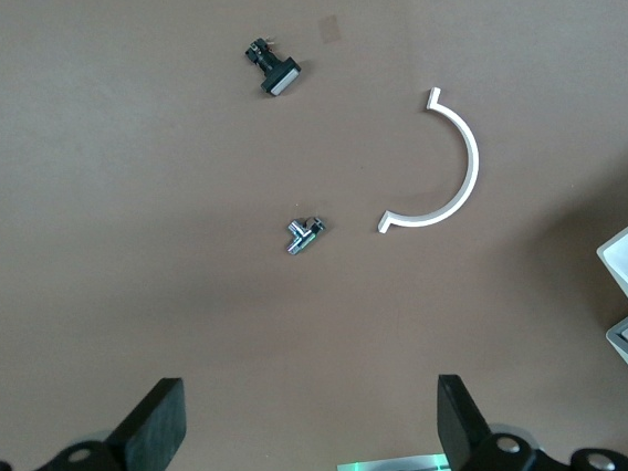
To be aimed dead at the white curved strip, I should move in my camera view up.
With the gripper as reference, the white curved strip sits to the right.
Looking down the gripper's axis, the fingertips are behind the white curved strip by 15.9 inches.
